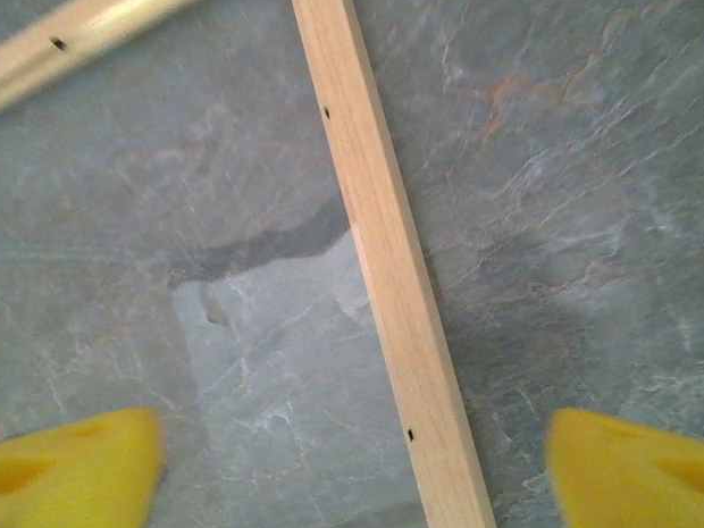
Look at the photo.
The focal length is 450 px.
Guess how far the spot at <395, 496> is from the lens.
roughly 198 millimeters
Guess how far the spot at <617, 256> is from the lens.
roughly 169 millimeters
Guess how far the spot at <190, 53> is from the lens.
roughly 236 millimeters
